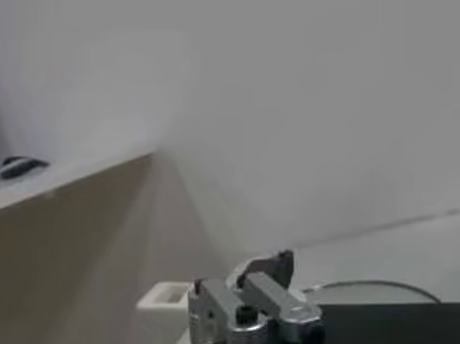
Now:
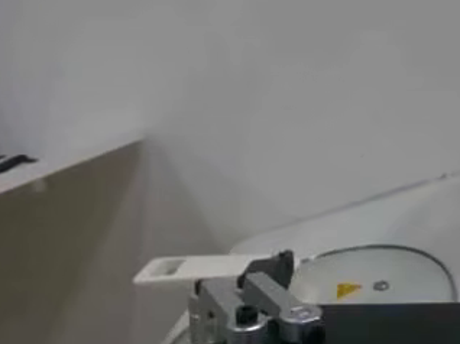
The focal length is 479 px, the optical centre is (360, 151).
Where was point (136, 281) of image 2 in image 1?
[139, 306]
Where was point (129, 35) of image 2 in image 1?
[150, 48]
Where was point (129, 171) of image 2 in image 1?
[138, 184]
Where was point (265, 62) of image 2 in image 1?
[282, 85]
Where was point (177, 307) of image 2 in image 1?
[174, 321]
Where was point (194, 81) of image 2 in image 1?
[210, 98]
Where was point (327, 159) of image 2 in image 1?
[337, 186]
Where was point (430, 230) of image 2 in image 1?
[437, 270]
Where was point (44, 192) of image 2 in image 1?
[53, 202]
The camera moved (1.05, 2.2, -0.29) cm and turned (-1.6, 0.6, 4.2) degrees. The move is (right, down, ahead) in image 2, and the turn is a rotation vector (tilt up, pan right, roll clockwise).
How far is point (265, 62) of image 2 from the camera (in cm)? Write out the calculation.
In image 1: (282, 85)
Lens distortion: small
Corrected for the turn = (282, 85) rotated by (1.6, -0.6, -4.2) degrees = (271, 77)
Disparity in y = 77 - 62 = 15 px
Pixels from centre = 77 - 151 = -74 px
Depth = (focal length * move down - pixels from centre * move ahead) / disparity = (479 * 2.2 - (-74) * (-0.29)) / 15 = (1053.8 - 21.46) / 15 = 1032.34 / 15 = 68.8 cm
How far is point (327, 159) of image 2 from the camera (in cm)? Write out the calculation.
In image 1: (337, 186)
Lens distortion: small
Corrected for the turn = (337, 186) rotated by (1.6, -0.6, -4.2) degrees = (334, 174)
Disparity in y = 174 - 159 = 15 px
Pixels from centre = 174 - 151 = 23 px
Depth = (focal length * move down - pixels from centre * move ahead) / disparity = (479 * 2.2 - 23 * (-0.29)) / 15 = (1053.8 - (-6.67)) / 15 = 1060.47 / 15 = 70.7 cm
